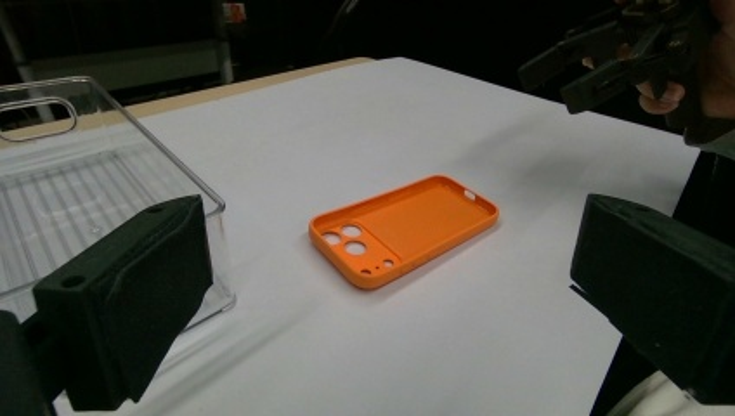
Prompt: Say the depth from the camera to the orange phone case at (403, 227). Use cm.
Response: 30.9 cm

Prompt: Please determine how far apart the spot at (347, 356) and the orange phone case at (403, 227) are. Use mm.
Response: 124 mm

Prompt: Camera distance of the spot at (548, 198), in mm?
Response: 369 mm

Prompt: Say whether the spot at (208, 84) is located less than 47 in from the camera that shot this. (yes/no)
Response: No

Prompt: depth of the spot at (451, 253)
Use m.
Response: 0.292 m

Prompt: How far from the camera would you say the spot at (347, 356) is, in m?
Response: 0.215 m

